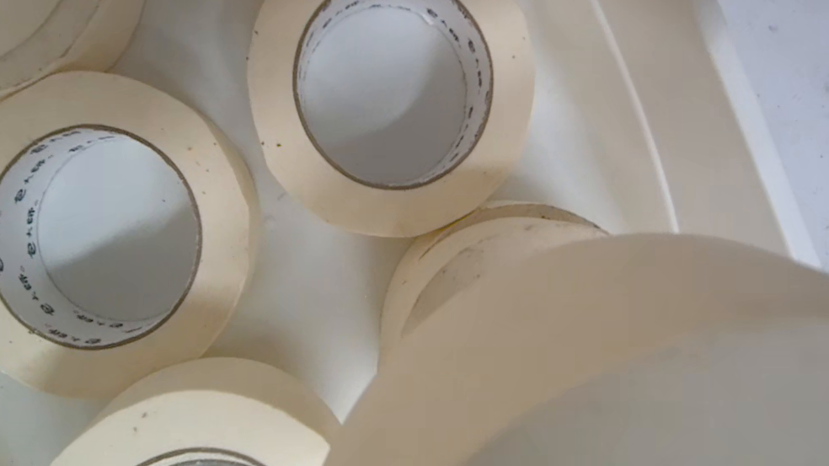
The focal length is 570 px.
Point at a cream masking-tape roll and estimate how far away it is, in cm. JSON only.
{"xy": [388, 66], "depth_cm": 25.7}
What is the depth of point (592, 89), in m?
0.261
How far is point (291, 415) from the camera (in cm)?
18.9
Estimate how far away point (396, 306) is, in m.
0.230
